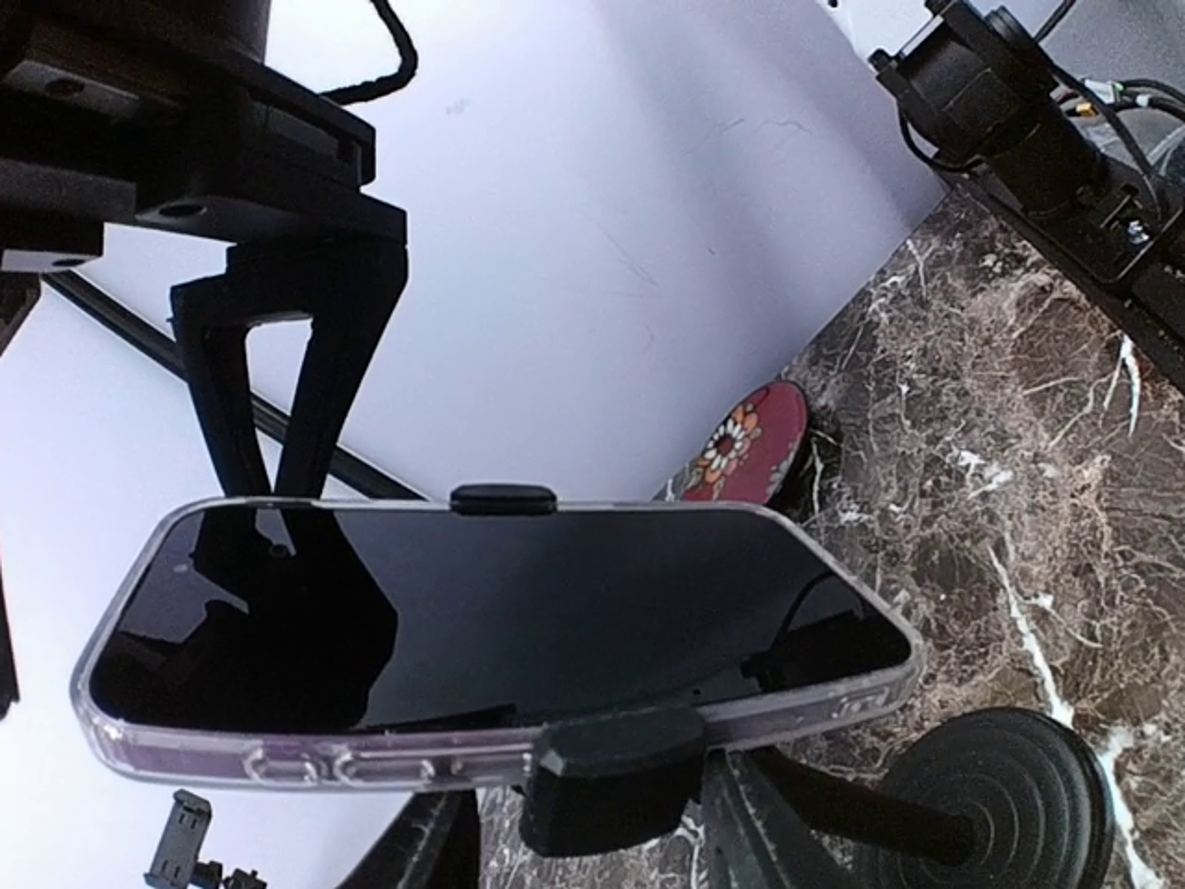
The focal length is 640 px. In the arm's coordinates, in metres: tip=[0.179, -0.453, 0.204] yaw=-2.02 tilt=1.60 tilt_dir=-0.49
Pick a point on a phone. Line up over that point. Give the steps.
Phone: pixel (286, 643)
Where the gripper would land: (592, 783)
Gap right in the image ≈ -0.008 m
Gap up in the image ≈ 0.006 m
Image right, in the arm's axes = (cos(yaw), sin(yaw)) = (cos(-2.02), sin(-2.02)) = (-0.434, -0.901)
Image up, in the arm's axes = (-sin(yaw), cos(yaw)) = (0.901, -0.434)
Move = gap right · image right + gap up · image up = -0.008 · (-0.434, -0.901) + 0.006 · (0.901, -0.434) = (0.009, 0.005) m
Target = tip + move = (0.179, -0.453) + (0.009, 0.005) = (0.188, -0.448) m
Distance to move = √(0.009² + 0.005²) = 0.010 m
Already lined up (within 0.02 m)? 0.010 < 0.02, so yes
